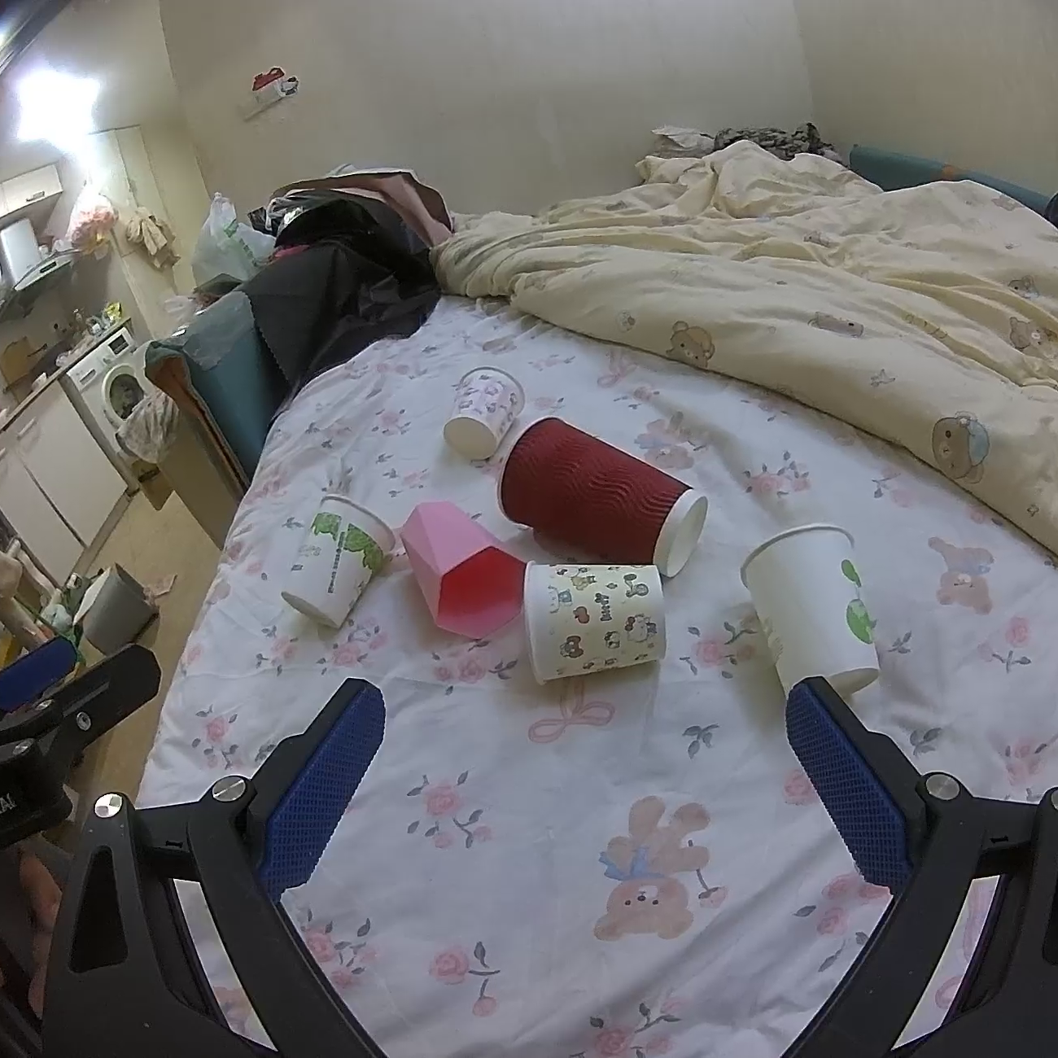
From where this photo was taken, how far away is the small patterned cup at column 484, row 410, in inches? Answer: About 17.2 in.
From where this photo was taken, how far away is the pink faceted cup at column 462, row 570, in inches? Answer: About 11.4 in.
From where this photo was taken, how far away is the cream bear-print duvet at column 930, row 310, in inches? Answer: About 16.4 in.
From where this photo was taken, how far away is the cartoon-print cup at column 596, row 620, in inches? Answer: About 9.9 in.
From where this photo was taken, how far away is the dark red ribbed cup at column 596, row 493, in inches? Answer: About 12.7 in.
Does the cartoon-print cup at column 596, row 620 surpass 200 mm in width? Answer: No.
